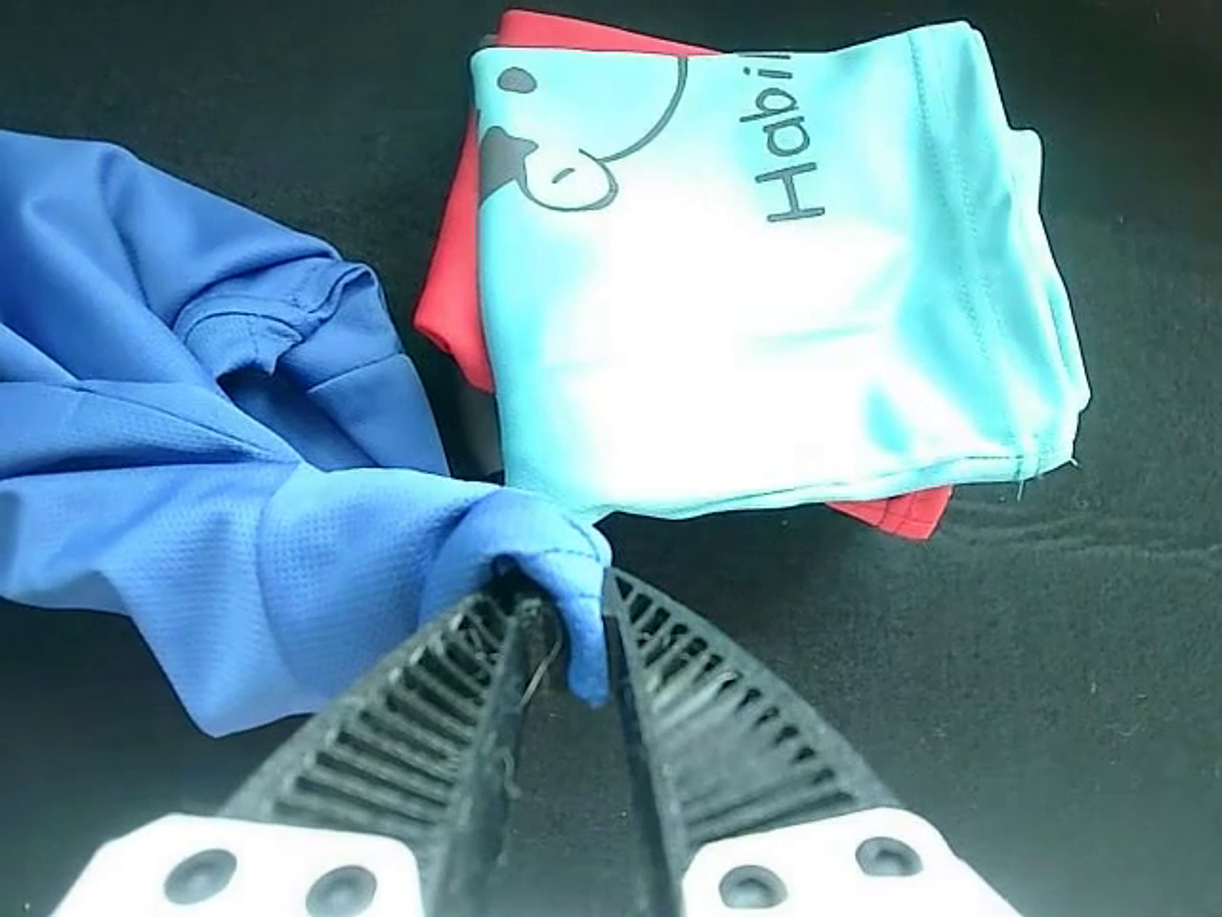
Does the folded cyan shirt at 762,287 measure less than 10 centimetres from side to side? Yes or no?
No
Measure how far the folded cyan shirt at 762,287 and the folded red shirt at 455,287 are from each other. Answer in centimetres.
Close to 8.9 centimetres.
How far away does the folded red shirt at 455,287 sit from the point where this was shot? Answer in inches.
I'd say 9.5 inches.
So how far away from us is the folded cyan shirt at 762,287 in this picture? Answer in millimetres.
I'd estimate 252 millimetres.
